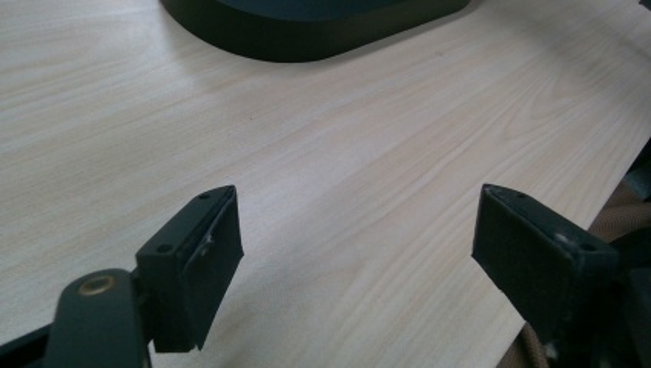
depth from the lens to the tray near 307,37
Approximately 7.6 in.
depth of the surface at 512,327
Approximately 6.2 in.
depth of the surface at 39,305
Approximately 4.6 in.
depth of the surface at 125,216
Approximately 5.4 in.
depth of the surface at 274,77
Approximately 7.7 in.
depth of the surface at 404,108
Approximately 8.3 in.
